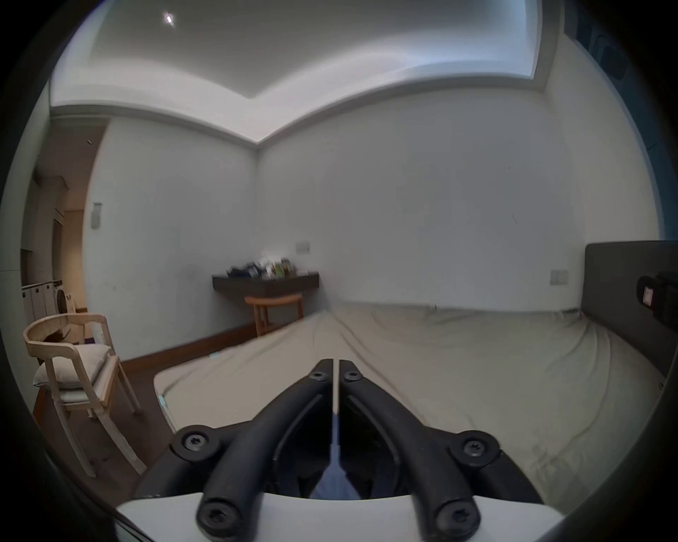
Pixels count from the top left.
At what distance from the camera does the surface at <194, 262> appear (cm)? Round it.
Maybe 171 centimeters.
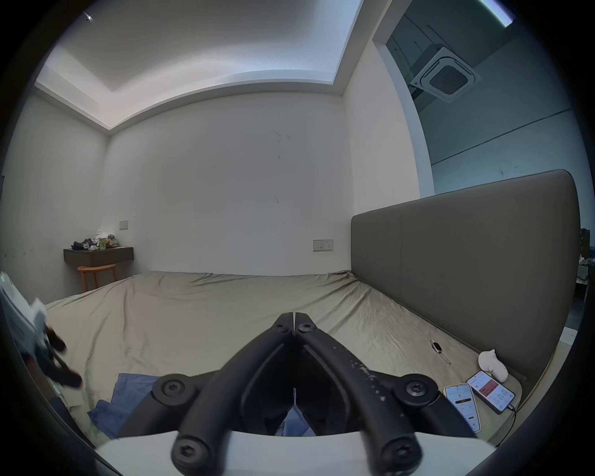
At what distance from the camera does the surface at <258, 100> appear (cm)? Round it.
Maybe 143 centimeters.
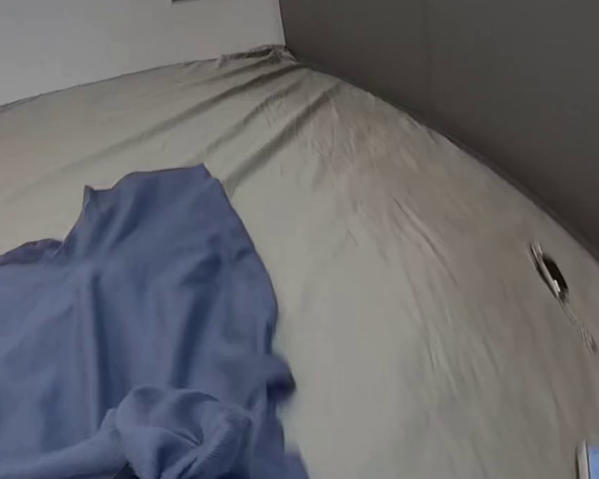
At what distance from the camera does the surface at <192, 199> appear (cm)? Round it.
Maybe 43 centimeters.
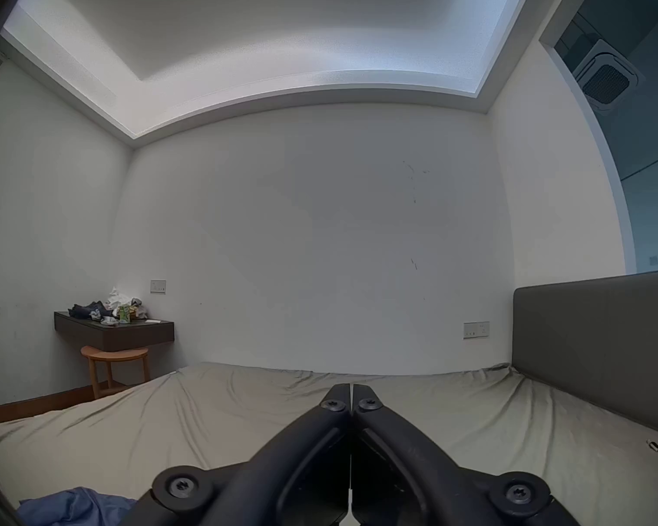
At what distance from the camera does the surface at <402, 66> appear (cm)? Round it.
Maybe 151 centimeters.
